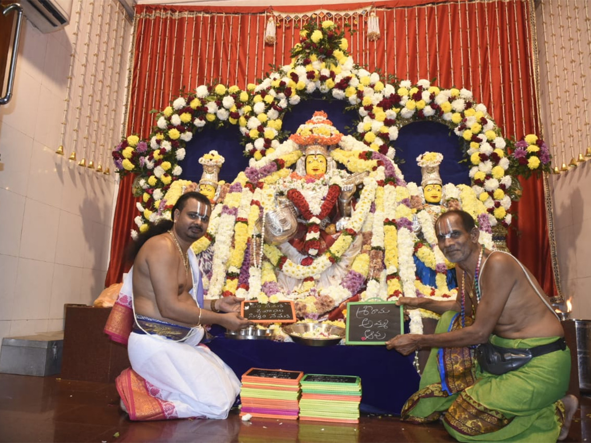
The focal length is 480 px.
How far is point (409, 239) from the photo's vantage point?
219 inches

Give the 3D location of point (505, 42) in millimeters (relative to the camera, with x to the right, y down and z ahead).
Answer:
(3216, -2748, 7312)

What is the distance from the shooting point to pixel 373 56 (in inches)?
301

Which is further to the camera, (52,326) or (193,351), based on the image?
(52,326)

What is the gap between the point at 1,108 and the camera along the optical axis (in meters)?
5.30

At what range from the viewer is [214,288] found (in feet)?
18.1

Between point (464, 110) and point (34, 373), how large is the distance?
6.11 meters

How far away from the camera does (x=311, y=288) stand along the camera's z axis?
542cm

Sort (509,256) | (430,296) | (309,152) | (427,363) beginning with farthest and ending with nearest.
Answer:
(309,152) > (430,296) > (427,363) > (509,256)

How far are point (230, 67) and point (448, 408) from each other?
6.39m

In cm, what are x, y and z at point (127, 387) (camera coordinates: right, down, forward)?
(-118, 117, 336)

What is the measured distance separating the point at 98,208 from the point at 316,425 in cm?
533

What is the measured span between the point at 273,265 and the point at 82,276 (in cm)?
303

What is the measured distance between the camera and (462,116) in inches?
258

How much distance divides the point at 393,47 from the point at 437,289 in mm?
4137

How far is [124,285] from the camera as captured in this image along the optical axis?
3.65 m

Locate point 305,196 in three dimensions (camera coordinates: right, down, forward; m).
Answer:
(0.12, -0.31, 5.79)

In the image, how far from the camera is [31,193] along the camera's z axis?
5.72 m

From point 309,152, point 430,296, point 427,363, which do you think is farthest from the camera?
point 309,152

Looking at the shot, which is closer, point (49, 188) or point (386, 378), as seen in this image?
point (386, 378)

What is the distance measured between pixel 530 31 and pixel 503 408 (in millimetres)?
6403

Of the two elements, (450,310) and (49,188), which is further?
(49,188)

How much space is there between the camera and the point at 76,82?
6.79 metres
